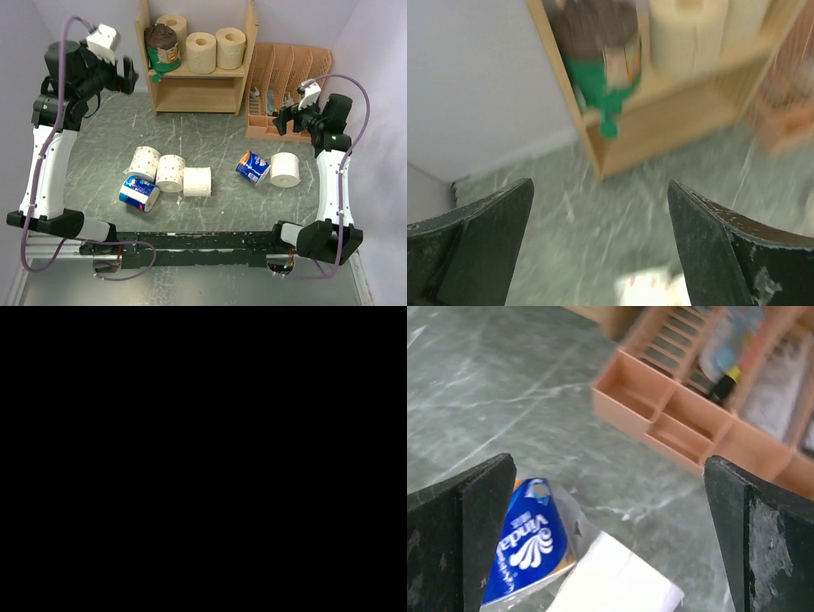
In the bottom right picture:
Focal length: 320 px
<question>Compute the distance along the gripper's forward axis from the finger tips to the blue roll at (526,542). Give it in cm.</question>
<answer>Something like 2.6 centimetres.</answer>
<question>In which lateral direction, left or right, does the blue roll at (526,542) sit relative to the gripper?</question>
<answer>From what I can see, left.</answer>
